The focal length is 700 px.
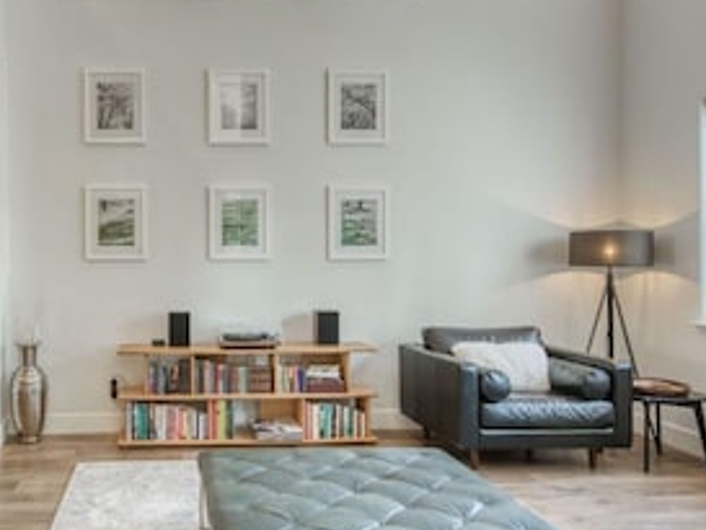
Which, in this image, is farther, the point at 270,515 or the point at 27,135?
the point at 27,135

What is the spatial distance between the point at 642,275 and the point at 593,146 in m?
0.99

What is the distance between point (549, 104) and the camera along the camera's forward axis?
5.61 meters

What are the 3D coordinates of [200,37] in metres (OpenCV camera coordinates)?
(-1.11, -1.64, 4.86)

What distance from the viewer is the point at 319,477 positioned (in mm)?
2773

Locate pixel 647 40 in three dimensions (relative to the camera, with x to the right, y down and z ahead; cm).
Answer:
(193, -157, 548)

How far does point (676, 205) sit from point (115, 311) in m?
3.78

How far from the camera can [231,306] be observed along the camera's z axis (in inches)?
194

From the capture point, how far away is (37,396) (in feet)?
14.1

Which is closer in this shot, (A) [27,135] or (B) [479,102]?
(A) [27,135]

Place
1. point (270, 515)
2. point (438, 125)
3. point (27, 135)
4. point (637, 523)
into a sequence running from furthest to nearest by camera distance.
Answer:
point (438, 125) → point (27, 135) → point (637, 523) → point (270, 515)

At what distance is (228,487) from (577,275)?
149 inches

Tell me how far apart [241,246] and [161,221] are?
60 cm

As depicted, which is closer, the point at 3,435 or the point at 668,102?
the point at 3,435

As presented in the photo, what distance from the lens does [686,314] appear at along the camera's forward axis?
5122 mm

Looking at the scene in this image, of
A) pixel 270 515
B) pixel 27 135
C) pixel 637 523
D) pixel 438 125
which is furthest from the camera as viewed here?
pixel 438 125

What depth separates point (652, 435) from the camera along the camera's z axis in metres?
5.30

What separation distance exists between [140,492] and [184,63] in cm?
294

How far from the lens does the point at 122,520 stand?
3.12m

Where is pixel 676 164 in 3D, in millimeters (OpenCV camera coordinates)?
(1991, -669, 5213)

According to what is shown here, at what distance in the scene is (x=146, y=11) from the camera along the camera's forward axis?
4.74 m

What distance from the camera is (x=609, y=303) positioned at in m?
5.33

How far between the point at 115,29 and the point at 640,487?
4.26 metres
